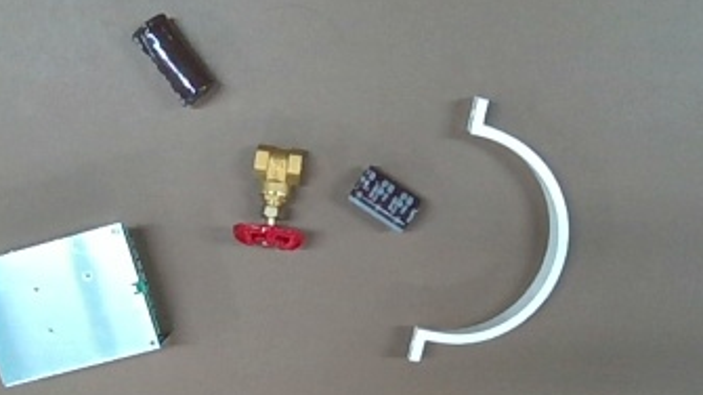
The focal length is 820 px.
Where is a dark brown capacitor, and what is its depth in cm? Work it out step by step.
Location: (160, 36)
Edge pixels: (147, 21), (205, 96)
Apparent span = sqrt((205 - 147)^2 + (96 - 21)^2) = 95 px
Actual span ≈ 6.5 cm
Depth = focal length * actual span / apparent span = 820 * 6.5 / 95 = 56.1 cm
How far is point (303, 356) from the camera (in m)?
0.644
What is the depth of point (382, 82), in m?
0.592
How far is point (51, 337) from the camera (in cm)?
61.5
